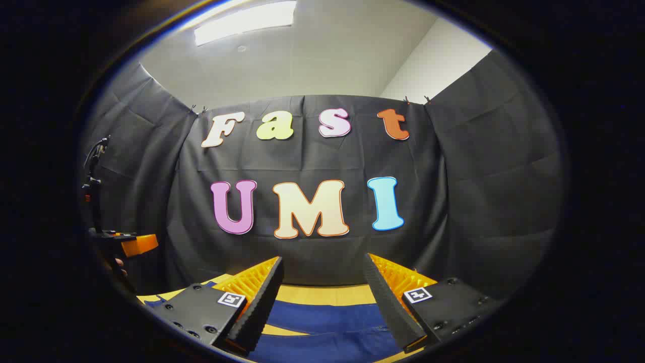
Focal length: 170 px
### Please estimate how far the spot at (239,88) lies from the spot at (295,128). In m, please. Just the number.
2.214

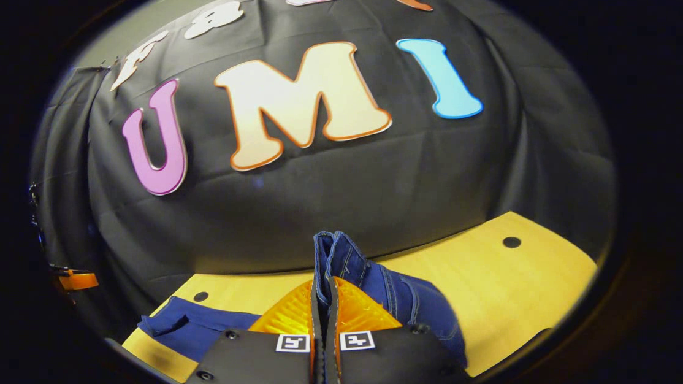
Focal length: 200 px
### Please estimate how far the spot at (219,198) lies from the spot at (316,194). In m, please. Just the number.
0.212

